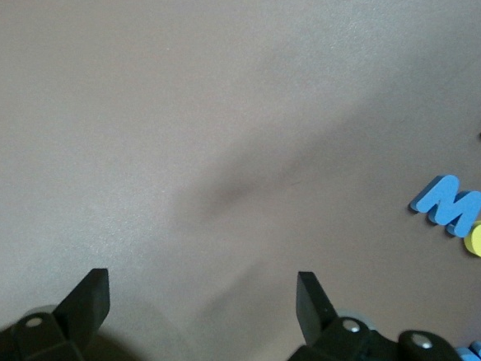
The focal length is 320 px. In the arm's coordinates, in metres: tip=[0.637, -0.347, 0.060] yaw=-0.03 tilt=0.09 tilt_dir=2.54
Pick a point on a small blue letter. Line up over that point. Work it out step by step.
Small blue letter: pixel (454, 210)
Going straight down, the gripper lands at: (216, 249)
Error right in the picture: about 0.159 m
Error up in the picture: about 0.028 m
Picture right, in the arm's axes = (cos(yaw), sin(yaw)) = (cos(-0.03), sin(-0.03)) = (1.000, -0.030)
Picture up, in the arm's axes = (-sin(yaw), cos(yaw)) = (0.030, 1.000)
Move = error right * picture right + error up * picture up = 0.159 * (1.000, -0.030) + 0.028 * (0.030, 1.000) = (0.160, 0.023) m
Goal = tip + move = (0.637, -0.347) + (0.160, 0.023) = (0.797, -0.324) m
Length of the move = sqrt(0.160^2 + 0.023^2) = 0.162 m
Lined up before the move (within 0.02 m)? 0.162 >= 0.02, so no
